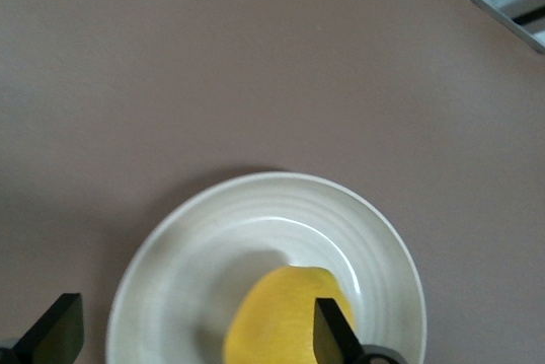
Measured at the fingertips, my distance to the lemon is 5.7 cm.
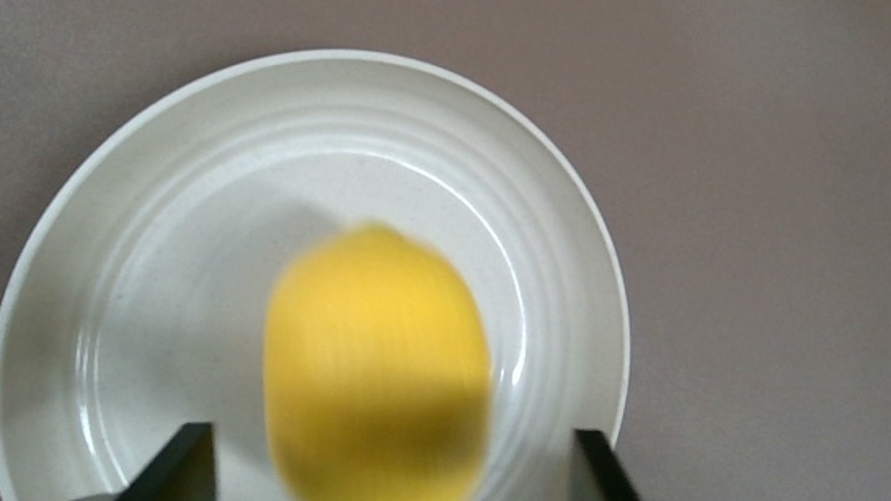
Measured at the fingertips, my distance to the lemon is 3.0 cm.
